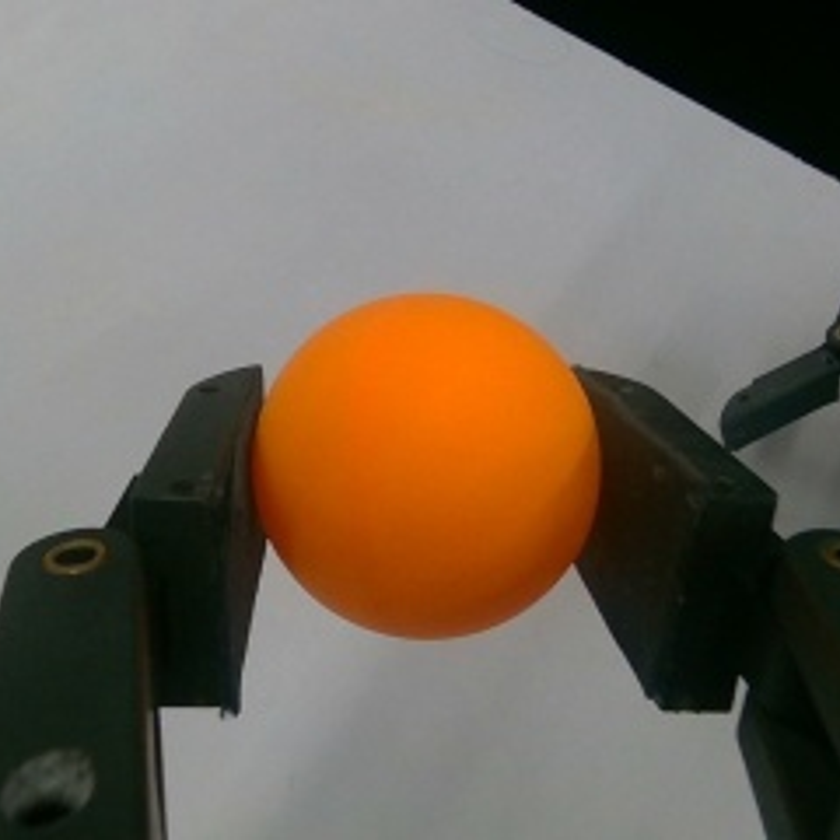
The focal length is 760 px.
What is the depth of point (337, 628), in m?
0.224
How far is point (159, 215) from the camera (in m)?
0.290
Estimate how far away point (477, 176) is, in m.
0.334
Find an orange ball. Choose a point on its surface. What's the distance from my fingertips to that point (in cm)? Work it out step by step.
Where the fingertips would meet: pixel (403, 433), depth ≈ 11.2 cm
Orange ball: pixel (425, 439), depth ≈ 8.2 cm
Forward = object depth - fingertip depth = 8.2 - 11.2 = -3.0 cm
Right of the fingertips ≈ 0.0 cm
Down from the fingertips ≈ 0.0 cm
Total distance = √(forward² + right² + down²) = √((-3.0)² + 0.0² + 0.0²) = 3.0 cm
